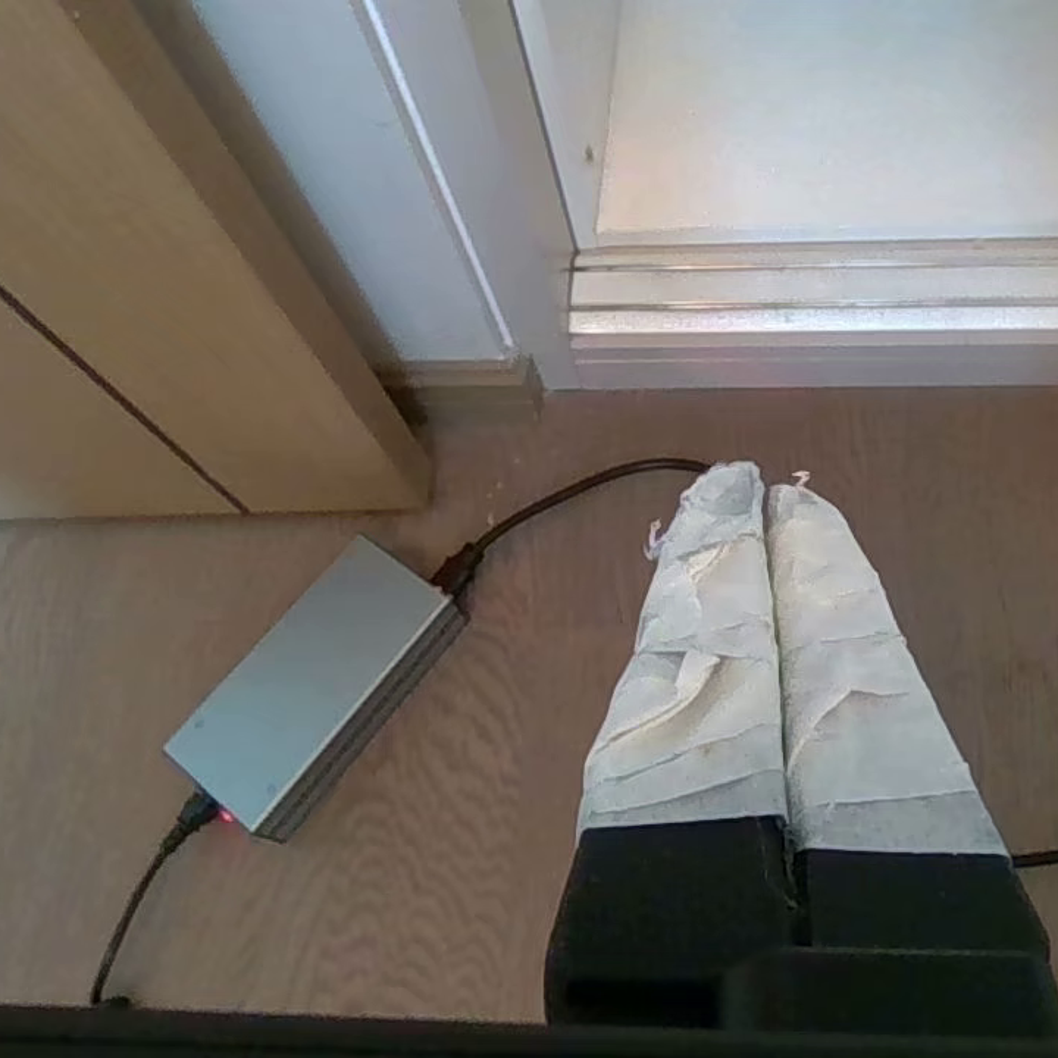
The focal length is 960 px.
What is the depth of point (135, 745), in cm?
74.6
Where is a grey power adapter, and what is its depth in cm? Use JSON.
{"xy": [281, 729], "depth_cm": 67.6}
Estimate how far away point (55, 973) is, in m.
0.678
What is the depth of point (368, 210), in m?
0.626
